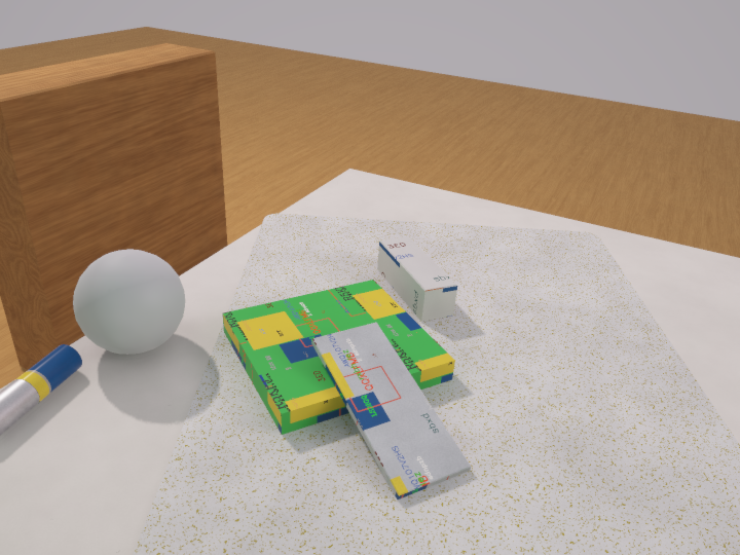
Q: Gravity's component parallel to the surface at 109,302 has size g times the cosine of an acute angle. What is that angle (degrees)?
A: 30 deg
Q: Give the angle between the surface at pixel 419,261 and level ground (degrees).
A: 0 deg
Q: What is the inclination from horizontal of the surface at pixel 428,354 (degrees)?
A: 0 deg
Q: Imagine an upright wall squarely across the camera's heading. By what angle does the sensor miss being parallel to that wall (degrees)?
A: 30 deg
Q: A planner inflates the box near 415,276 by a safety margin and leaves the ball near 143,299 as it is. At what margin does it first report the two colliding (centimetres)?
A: 16 cm
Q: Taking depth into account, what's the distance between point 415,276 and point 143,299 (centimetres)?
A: 19 cm
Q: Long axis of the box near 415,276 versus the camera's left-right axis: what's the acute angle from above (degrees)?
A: 67 deg
